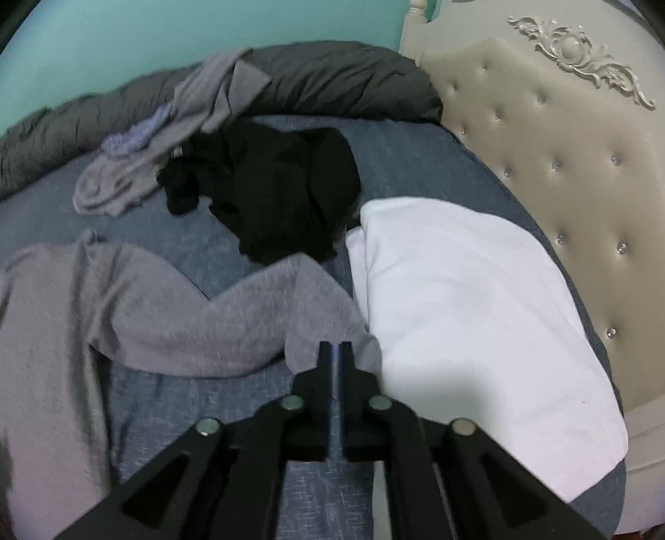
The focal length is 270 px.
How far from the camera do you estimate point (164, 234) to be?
1.238 feet

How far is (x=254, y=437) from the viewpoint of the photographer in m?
0.060

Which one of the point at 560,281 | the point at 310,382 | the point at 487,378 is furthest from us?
the point at 560,281

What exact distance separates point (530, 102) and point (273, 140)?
51.5cm

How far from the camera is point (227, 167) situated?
0.398 metres

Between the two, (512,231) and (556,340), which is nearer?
(556,340)

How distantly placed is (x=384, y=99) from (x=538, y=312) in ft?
2.096

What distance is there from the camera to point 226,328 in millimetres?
252

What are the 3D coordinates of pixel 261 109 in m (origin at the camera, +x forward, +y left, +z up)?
(0.599, 0.187, 0.425)

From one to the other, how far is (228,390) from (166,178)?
1.279 feet

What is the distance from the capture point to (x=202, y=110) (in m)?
0.526

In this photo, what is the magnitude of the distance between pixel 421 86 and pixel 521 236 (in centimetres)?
56.8

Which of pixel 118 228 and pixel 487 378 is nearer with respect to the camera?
pixel 487 378

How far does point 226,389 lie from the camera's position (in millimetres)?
252

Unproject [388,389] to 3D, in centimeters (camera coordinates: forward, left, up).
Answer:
(17.8, -4.0, -8.7)

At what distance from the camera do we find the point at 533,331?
17.9 cm

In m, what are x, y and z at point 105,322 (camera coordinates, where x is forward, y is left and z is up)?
(0.257, 0.303, -0.065)

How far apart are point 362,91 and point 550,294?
644 mm

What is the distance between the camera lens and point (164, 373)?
0.821 feet

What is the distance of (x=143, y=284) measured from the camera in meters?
0.300

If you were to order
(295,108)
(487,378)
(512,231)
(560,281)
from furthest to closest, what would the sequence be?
1. (295,108)
2. (512,231)
3. (560,281)
4. (487,378)

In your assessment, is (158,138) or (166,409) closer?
(166,409)
